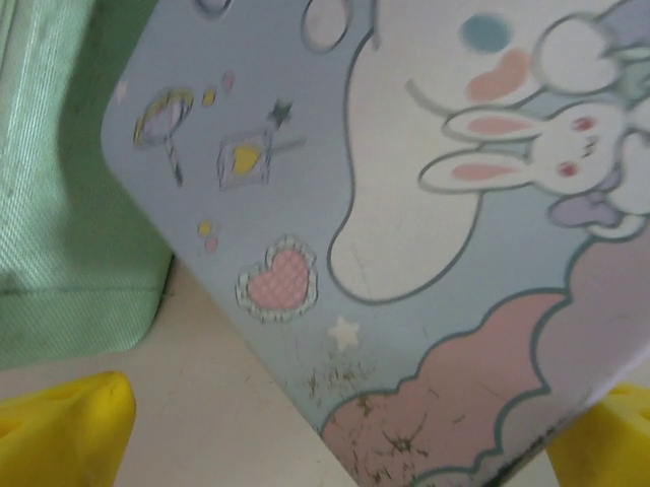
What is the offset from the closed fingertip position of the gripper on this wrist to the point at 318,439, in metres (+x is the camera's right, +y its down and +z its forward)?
(-0.005, 0.043, 0.062)

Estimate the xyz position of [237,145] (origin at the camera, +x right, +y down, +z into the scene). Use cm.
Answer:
(-2.0, -2.1, 8.9)

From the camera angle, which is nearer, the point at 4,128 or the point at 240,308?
the point at 240,308

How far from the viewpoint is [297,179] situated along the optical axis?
81mm

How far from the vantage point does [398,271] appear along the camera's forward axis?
71mm

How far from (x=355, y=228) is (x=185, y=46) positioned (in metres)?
0.066

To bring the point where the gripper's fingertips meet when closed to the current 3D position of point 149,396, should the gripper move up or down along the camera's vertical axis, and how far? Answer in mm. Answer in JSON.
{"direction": "down", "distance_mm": 47}

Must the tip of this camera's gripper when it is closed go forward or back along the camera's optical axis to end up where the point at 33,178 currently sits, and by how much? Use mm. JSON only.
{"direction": "forward", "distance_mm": 44}

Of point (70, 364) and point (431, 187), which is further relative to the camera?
point (70, 364)

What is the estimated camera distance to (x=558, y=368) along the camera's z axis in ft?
0.202

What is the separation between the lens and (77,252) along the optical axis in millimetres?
159

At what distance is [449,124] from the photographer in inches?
2.65

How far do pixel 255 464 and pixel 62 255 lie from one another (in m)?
0.117

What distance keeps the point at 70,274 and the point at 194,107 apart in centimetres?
10.6

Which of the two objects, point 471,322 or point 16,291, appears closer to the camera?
point 471,322

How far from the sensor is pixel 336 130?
7.7 cm

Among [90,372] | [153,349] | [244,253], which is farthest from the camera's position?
[90,372]

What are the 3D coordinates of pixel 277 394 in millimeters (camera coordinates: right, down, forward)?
(-20, 64, 167)

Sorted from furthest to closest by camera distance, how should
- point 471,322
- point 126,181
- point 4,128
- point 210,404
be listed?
point 210,404
point 4,128
point 126,181
point 471,322

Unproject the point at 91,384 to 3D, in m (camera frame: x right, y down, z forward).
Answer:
(-0.049, 0.030, 0.083)

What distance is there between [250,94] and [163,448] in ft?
0.622

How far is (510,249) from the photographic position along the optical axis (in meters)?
0.064

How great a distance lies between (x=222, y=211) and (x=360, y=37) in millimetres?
46

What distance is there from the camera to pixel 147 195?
0.103m

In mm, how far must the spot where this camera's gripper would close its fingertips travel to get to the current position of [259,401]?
90

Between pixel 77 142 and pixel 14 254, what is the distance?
0.150 feet

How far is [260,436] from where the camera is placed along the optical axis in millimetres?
170
